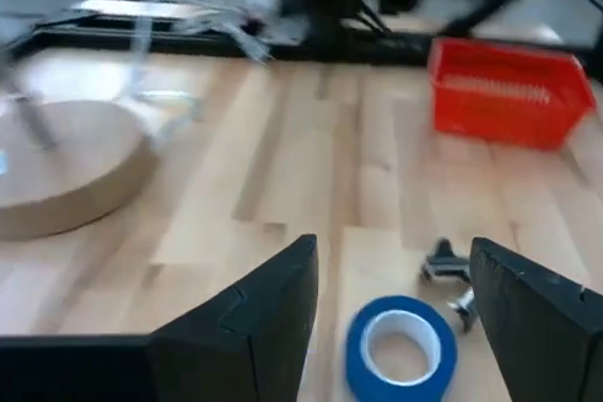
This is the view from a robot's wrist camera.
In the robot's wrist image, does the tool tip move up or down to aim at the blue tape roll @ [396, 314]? Down from the camera's view.
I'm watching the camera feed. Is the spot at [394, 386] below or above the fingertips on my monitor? In the picture, the spot at [394, 386] is below the fingertips.
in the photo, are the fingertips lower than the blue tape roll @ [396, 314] No.
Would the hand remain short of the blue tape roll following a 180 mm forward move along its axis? no
